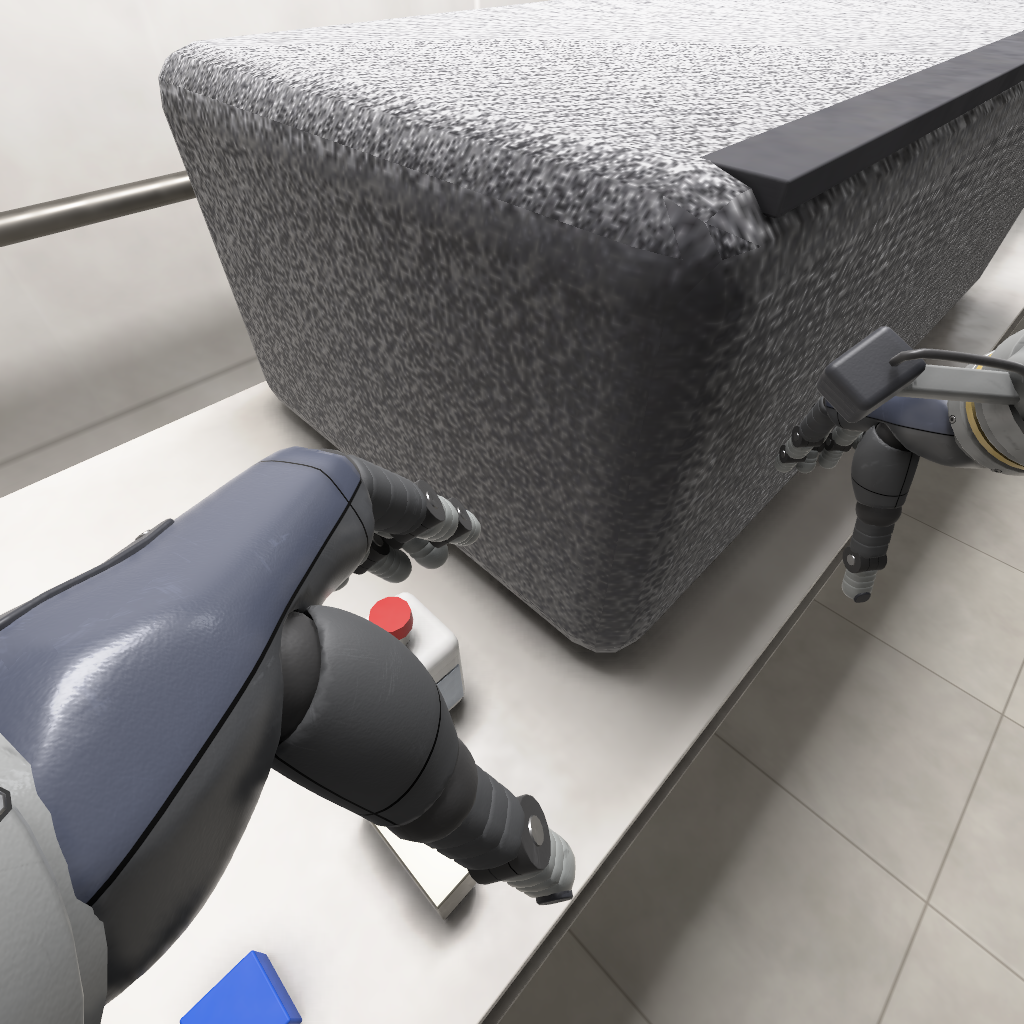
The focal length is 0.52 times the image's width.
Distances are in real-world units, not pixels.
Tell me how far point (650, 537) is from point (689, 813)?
1.185m

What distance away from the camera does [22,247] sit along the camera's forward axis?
50.81 inches

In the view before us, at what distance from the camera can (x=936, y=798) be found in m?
1.384

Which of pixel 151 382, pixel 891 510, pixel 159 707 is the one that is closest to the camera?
pixel 159 707

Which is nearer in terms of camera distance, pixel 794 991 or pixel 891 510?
pixel 891 510

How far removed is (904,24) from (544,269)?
2.553 feet

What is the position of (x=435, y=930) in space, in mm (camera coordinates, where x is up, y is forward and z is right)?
(-362, 482, -66)

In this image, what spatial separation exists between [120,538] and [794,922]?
1.512 m

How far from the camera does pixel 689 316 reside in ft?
1.067

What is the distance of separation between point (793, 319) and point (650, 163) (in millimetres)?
158

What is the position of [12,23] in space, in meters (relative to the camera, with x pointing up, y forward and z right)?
(0.974, 1.109, -0.996)

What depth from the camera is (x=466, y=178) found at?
386 mm

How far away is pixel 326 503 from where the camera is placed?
0.383 ft

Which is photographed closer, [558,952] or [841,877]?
[558,952]

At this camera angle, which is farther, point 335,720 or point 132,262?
point 132,262

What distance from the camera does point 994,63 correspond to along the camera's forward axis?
0.539 m

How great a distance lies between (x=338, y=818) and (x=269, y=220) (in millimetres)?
626

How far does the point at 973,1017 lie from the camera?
111.0 cm

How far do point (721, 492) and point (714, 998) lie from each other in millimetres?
1192

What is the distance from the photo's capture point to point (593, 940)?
3.915 ft

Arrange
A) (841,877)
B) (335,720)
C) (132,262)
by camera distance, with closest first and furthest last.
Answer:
(335,720), (841,877), (132,262)

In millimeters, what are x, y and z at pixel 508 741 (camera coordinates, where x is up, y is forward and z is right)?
(-244, 592, -4)

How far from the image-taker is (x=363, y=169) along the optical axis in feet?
1.477
